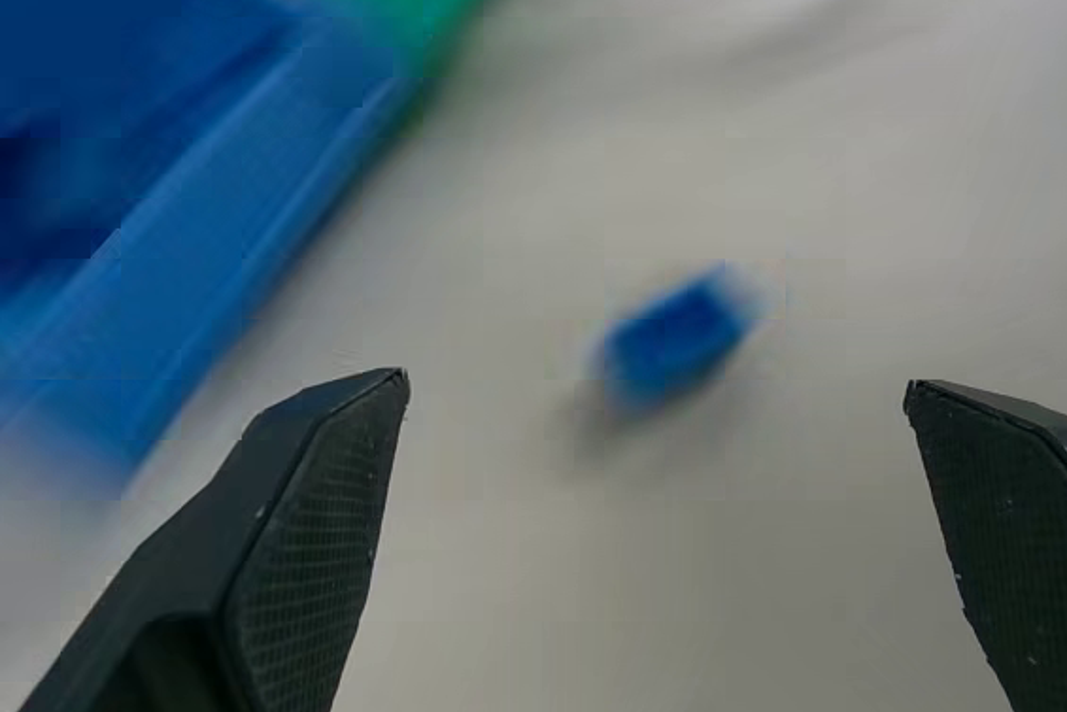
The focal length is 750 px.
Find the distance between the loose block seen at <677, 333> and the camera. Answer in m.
0.164 m.
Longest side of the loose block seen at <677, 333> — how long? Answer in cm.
3.9 cm.
